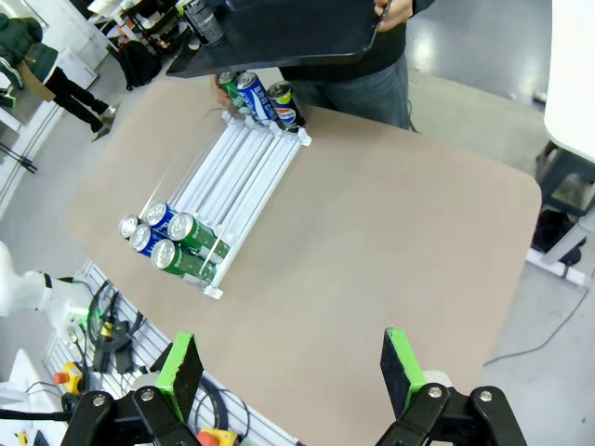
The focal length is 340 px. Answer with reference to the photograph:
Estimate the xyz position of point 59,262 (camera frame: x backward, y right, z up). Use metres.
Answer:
(-2.248, -1.919, -0.258)

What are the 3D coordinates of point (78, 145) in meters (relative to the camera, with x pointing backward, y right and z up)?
(-2.804, -2.188, 0.848)

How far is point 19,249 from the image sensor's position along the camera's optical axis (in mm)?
2623

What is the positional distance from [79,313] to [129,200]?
0.405m

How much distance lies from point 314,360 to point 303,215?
26.7 cm

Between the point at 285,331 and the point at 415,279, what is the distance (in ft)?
0.770

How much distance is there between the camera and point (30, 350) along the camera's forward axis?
201.0 cm

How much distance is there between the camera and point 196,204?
729 millimetres

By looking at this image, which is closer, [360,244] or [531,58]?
[360,244]

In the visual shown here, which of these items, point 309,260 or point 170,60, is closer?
point 309,260

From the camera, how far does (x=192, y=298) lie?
65.1 cm

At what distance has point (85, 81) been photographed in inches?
128.86

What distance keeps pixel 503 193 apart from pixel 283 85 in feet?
1.521

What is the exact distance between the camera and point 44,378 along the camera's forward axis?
90.2cm

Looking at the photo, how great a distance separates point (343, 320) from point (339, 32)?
1.479 ft

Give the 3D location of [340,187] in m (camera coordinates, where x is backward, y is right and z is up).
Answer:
(-0.632, 0.080, 0.082)

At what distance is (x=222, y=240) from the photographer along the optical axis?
0.664 m

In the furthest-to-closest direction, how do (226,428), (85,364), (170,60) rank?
(170,60) > (85,364) > (226,428)

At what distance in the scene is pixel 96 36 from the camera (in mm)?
3196

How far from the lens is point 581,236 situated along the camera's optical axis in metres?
0.835

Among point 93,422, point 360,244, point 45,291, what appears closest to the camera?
point 93,422

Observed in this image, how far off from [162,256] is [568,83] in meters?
0.943

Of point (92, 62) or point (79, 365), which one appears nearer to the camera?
point (79, 365)
